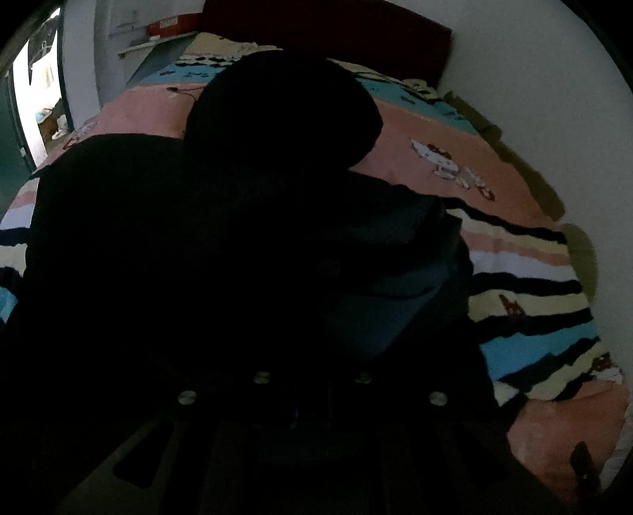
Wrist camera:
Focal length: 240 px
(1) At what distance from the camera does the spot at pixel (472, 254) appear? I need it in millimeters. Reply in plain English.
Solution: The spot at pixel (472, 254) is at a depth of 334mm.
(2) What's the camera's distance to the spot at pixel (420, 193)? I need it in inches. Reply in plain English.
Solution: From where the picture was taken, the spot at pixel (420, 193) is about 15.9in away.
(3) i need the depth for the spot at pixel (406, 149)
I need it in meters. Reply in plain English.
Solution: From the viewpoint of this photo, the spot at pixel (406, 149) is 0.508m away.
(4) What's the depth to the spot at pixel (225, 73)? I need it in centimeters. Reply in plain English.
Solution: The distance between the lens and the spot at pixel (225, 73) is 26.6cm.
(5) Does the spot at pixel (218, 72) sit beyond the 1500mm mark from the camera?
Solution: No
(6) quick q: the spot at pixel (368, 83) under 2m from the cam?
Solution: Yes
